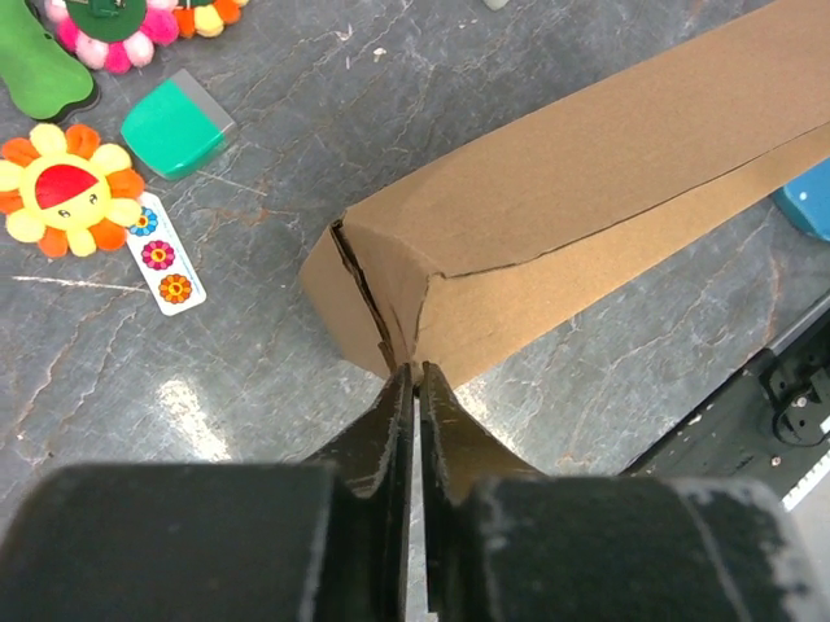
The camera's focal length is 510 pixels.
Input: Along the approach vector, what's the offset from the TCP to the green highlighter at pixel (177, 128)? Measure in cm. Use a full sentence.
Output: Measured along the approach axis, the fingertips are short of the green highlighter at pixel (177, 128) by 17.6 cm.
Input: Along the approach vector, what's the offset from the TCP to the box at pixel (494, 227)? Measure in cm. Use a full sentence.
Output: Measured along the approach axis, the fingertips are short of the box at pixel (494, 227) by 2.2 cm.
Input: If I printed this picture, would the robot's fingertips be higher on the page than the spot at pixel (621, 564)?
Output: Yes.
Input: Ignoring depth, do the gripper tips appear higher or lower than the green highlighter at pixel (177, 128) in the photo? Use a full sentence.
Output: In the photo, the gripper tips appear lower than the green highlighter at pixel (177, 128).
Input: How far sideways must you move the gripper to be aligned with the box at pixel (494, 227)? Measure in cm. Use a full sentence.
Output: The side offset from the fingertips to the box at pixel (494, 227) works out to 2.1 cm right.
